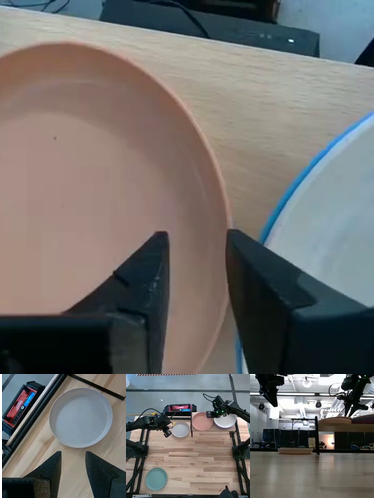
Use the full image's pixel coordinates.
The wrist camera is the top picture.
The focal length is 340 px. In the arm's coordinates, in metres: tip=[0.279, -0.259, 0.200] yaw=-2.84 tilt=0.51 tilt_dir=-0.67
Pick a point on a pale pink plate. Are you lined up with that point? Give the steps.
Pale pink plate: at (57, 178)
Spot straight below the gripper: (217, 235)
Offset right in the picture ≈ -0.091 m
Offset up in the picture ≈ 0.027 m
Picture right, in the arm's axes = (cos(yaw), sin(yaw)) = (cos(-2.84), sin(-2.84)) = (-0.955, -0.297)
Picture up, in the arm's axes = (-sin(yaw), cos(yaw)) = (0.297, -0.955)
Move = offset right × picture right + offset up × picture up = -0.091 × (-0.955, -0.297) + 0.027 × (0.297, -0.955) = (0.095, 0.001) m
New position = tip + move = (0.279, -0.259) + (0.095, 0.001) = (0.374, -0.258) m
Distance to move = √(0.095² + 0.001²) = 0.095 m
Lined up (within 0.02 m)? 0.095 ≥ 0.02, so no
